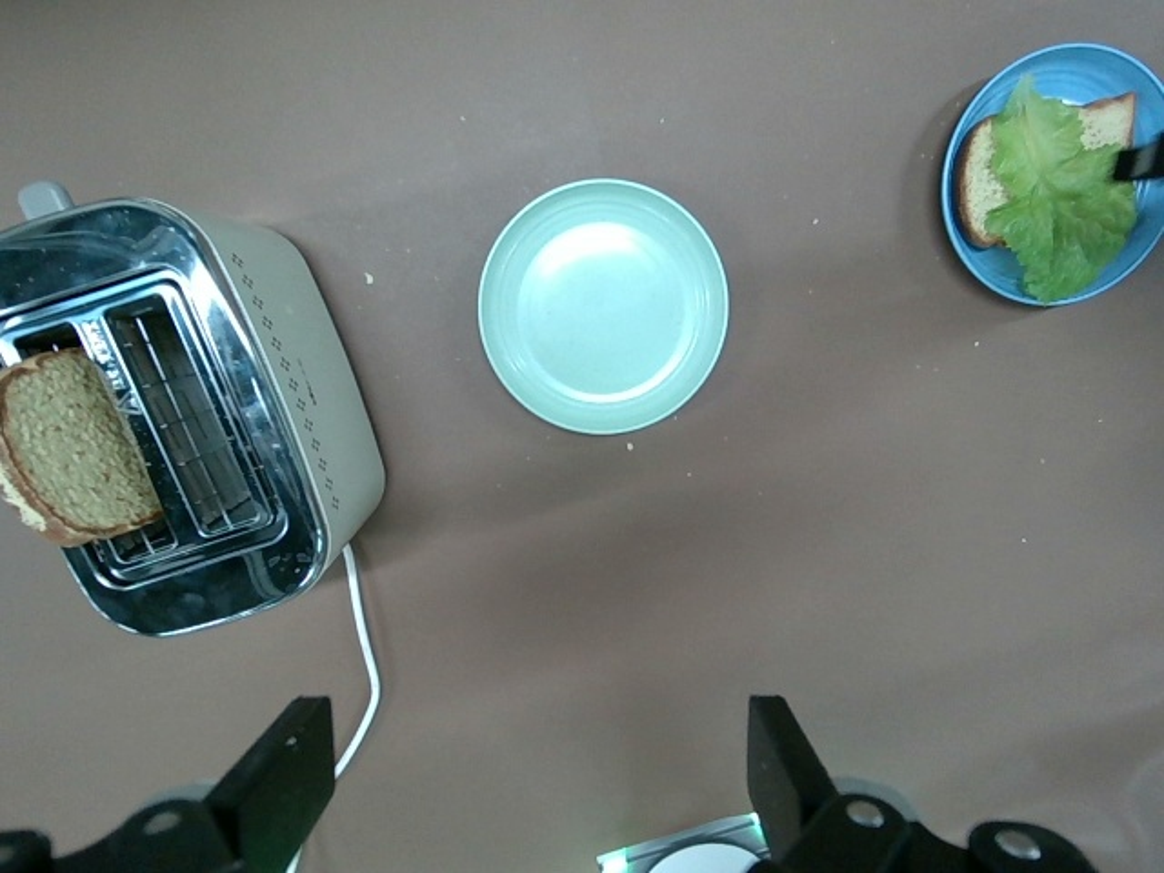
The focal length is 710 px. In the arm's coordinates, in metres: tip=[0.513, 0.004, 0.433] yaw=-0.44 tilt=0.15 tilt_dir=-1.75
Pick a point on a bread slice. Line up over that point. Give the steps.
Bread slice: pixel (75, 473)
Where the gripper would land: (555, 401)
Error right in the image ≈ -0.260 m
Error up in the image ≈ 0.000 m
Image right, in the arm's axes = (cos(yaw), sin(yaw)) = (cos(-0.44), sin(-0.44)) = (0.905, -0.426)
Image up, in the arm's axes = (-sin(yaw), cos(yaw)) = (0.426, 0.905)
Move = error right × image right + error up × image up = -0.260 × (0.905, -0.426) + 0.000 × (0.426, 0.905) = (-0.235, 0.111) m
New position = tip + move = (0.513, 0.004) + (-0.235, 0.111) = (0.278, 0.115) m
Length of the move = √((-0.235)² + 0.111²) = 0.260 m
Already lined up (within 0.02 m)? 0.260 ≥ 0.02, so no
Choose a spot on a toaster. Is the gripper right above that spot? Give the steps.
Toaster: pixel (200, 317)
Where the gripper would land: (555, 401)
Error right in the image ≈ -0.193 m
Error up in the image ≈ 0.082 m
Image right, in the arm's axes = (cos(yaw), sin(yaw)) = (cos(-0.44), sin(-0.44)) = (0.905, -0.426)
Image up, in the arm's axes = (-sin(yaw), cos(yaw)) = (0.426, 0.905)
Move = error right × image right + error up × image up = -0.193 × (0.905, -0.426) + 0.082 × (0.426, 0.905) = (-0.140, 0.156) m
New position = tip + move = (0.513, 0.004) + (-0.140, 0.156) = (0.373, 0.160) m
Length of the move = √((-0.140)² + 0.156²) = 0.210 m
Lined up (within 0.02 m)? 0.210 ≥ 0.02, so no
